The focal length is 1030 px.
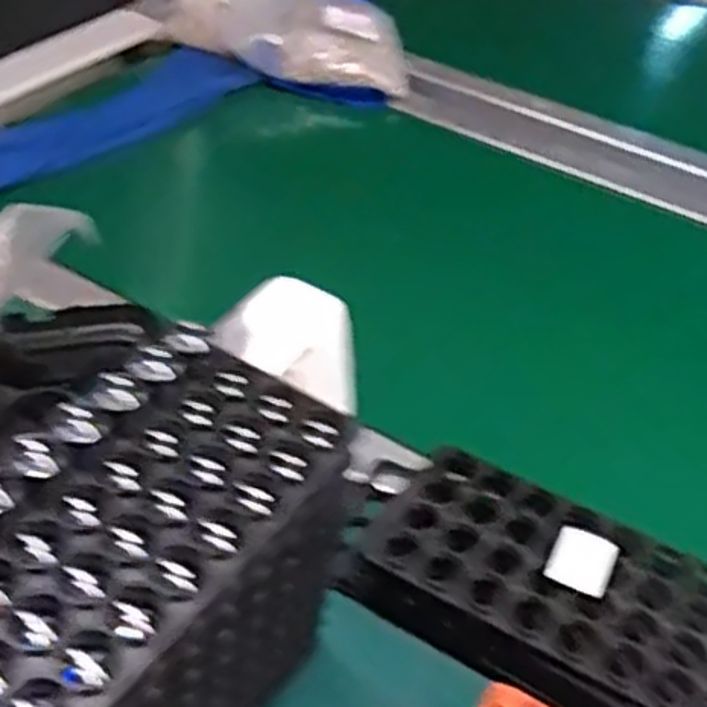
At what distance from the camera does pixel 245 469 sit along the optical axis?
41.2 cm

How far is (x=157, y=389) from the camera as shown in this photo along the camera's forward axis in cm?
42.6

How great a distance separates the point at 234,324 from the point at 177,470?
14.8 centimetres

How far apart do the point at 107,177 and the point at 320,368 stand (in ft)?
1.501

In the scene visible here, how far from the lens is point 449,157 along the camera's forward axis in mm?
997

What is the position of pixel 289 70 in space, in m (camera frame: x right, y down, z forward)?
(-0.063, -0.276, 0.995)

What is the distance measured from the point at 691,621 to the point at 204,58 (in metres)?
0.689

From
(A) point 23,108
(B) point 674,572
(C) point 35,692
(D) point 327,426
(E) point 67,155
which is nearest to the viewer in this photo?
(C) point 35,692

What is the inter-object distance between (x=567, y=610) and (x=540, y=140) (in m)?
0.570

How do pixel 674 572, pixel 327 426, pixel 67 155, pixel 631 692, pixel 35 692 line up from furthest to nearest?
pixel 67 155 > pixel 674 572 > pixel 631 692 > pixel 327 426 > pixel 35 692

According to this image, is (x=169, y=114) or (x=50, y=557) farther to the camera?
(x=169, y=114)

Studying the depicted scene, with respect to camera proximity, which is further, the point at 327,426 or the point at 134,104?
the point at 134,104

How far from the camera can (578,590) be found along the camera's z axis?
537 mm

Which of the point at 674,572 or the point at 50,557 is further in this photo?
the point at 674,572

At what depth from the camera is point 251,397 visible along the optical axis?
446 millimetres

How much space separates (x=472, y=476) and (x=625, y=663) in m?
0.126

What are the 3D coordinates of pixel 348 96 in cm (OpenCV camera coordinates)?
(-0.5, -25.3, 101.1)

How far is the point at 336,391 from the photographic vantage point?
21.70 inches

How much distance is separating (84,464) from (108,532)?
3.2cm

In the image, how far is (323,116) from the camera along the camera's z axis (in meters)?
1.007

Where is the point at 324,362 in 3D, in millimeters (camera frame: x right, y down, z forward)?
(-16, 5, 544)

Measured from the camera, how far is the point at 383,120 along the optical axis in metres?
1.006

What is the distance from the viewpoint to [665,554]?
1.853ft
